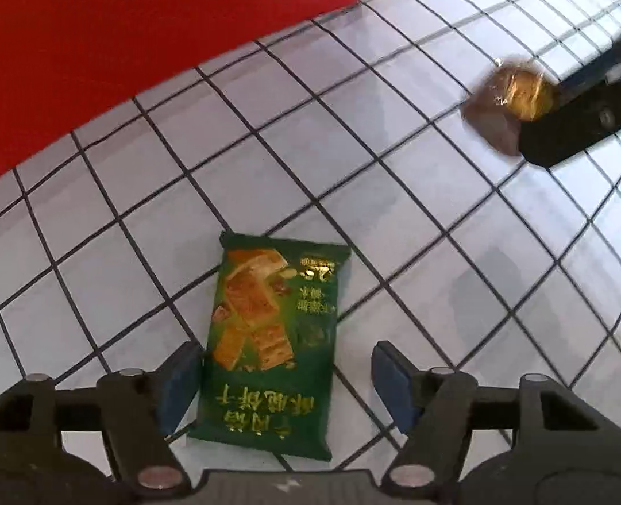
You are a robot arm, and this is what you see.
Operator: Quick one: how much further out is the surface at 238,50 than the surface at 50,118?
Robot: 0.041 metres
Operator: Quick one: how much further out is the surface at 208,169 than the surface at 232,419?
Robot: 0.047 metres
Operator: Quick one: how much further out is the surface at 29,270 than the surface at 384,382?
Robot: 0.046 metres
Operator: What's the depth to the surface at 174,391?
Robot: 0.104 metres
Operator: Please determine how far apart the surface at 174,391 and the surface at 29,270 are.
Robot: 0.117 metres
Operator: What's the spatial distance between the surface at 384,382 and the surface at 50,118?
Robot: 0.191 metres
